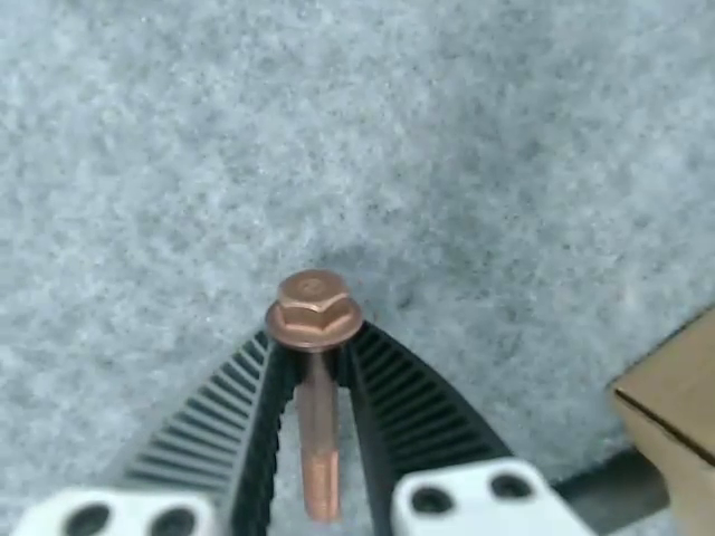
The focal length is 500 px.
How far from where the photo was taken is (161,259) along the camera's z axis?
4.80 inches

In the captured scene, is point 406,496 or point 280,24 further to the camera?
point 280,24

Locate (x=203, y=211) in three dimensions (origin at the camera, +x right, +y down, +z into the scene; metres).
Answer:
(-0.037, -0.015, 0.122)

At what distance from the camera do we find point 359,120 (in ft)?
0.414

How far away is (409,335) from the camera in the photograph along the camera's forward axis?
14.1 cm

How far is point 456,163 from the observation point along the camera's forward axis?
133 millimetres

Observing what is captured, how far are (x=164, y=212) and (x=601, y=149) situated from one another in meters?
0.117

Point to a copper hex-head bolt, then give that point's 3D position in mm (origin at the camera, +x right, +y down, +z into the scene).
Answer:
(318, 437), at (-9, 39, 119)

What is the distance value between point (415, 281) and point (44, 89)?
3.87 inches

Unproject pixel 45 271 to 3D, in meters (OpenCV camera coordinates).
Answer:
(-0.072, 0.000, 0.117)

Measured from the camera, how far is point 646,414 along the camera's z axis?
0.146 metres

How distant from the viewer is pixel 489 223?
0.456 ft

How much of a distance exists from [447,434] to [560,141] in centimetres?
9.0

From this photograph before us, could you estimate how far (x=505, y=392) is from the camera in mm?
153

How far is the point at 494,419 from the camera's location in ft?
0.505

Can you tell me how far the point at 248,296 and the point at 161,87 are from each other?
0.173 feet

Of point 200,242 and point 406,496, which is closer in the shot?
point 406,496

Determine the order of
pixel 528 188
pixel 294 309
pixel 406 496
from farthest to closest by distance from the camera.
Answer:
pixel 528 188 → pixel 294 309 → pixel 406 496
